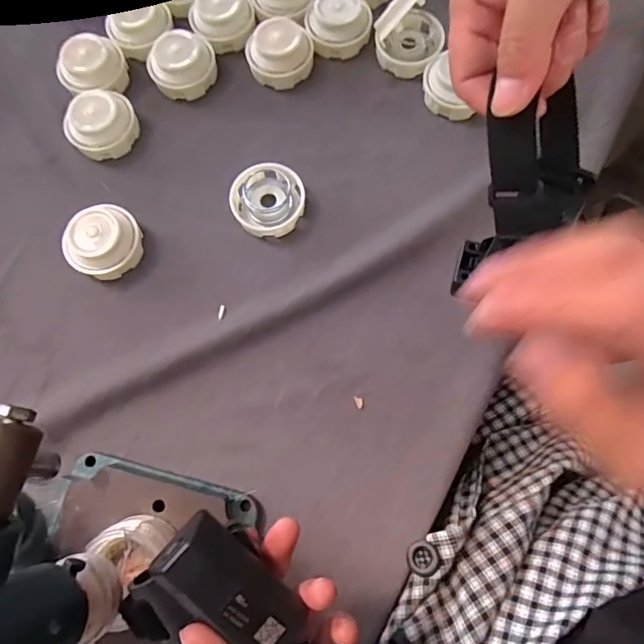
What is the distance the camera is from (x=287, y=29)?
456 millimetres

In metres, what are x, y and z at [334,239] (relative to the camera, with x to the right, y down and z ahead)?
(0.011, -0.071, 0.426)

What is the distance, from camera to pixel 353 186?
44.2 centimetres

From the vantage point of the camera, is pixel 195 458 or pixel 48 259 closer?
pixel 195 458

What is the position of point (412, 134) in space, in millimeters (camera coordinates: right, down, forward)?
(81, -168, 442)

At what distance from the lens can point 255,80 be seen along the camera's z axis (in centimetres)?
48.1

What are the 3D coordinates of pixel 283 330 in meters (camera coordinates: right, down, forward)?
(-0.031, 0.007, 0.403)

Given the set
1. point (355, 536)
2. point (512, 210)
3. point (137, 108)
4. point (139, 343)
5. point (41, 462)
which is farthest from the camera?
point (137, 108)

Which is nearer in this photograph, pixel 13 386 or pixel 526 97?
pixel 526 97

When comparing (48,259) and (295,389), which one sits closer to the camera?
(295,389)

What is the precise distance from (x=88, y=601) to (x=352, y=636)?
13.2 centimetres

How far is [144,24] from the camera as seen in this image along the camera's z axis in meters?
0.479

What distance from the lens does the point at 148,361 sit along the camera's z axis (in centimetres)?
40.6

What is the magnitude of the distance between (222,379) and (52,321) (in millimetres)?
159

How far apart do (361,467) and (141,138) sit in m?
0.365

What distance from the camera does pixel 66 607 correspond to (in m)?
0.217

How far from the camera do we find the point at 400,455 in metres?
0.383

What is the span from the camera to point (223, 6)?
1.557 feet

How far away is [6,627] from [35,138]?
0.429 m

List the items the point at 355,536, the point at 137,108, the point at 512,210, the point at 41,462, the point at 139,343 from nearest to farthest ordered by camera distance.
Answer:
the point at 41,462 < the point at 512,210 < the point at 355,536 < the point at 139,343 < the point at 137,108

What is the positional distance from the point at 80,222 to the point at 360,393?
26.9 centimetres

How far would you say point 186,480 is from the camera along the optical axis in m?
0.375

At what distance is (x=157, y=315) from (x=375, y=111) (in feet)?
0.893
